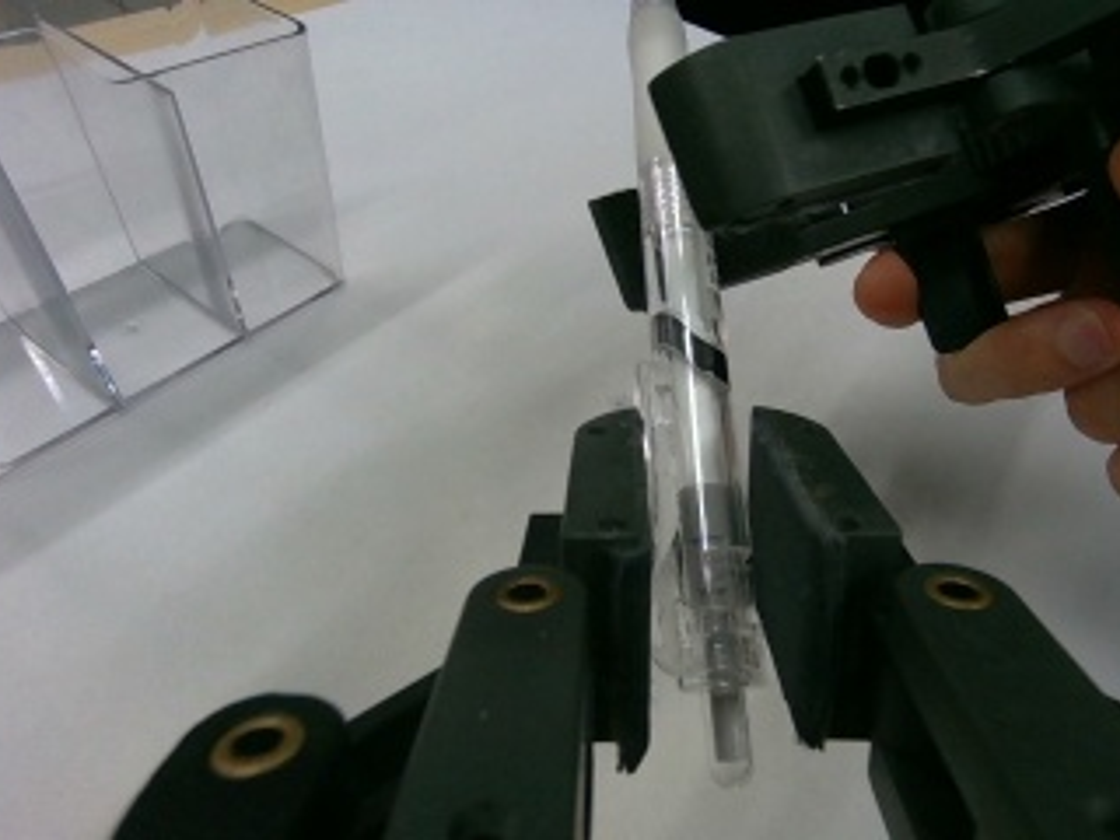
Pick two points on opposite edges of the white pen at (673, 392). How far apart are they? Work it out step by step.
True span ≈ 1.1 cm
Endpoints: (641, 395), (724, 389)
Span in the image = √((724 - 641)² + (395 - 389)²) = 83 px
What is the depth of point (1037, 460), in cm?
25.2
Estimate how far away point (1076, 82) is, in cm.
11.2
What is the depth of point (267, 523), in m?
0.198
